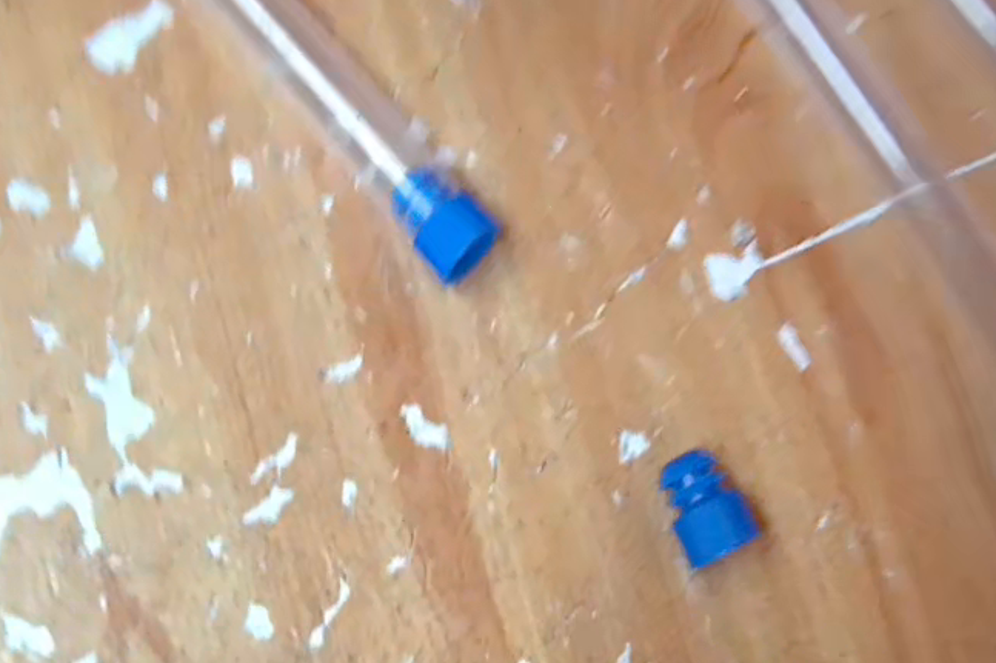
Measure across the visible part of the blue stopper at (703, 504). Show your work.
True size ≈ 2.1 cm
Edge pixels: (679, 456), (729, 556)
Size in the image = √((729 − 679)² + (556 − 456)²) = 112 px
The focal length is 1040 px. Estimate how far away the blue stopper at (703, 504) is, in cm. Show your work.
Depth = focal length × true size / size in the image = 1040 × 2.1 / 112 = 19.5 cm
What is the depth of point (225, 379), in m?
0.214
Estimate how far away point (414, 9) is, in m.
0.233
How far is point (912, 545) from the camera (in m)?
0.226
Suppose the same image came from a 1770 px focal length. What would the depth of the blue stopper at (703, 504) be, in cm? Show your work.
Depth = focal length × true size / size in the image = 1770 × 2.1 / 112 = 33.2 cm
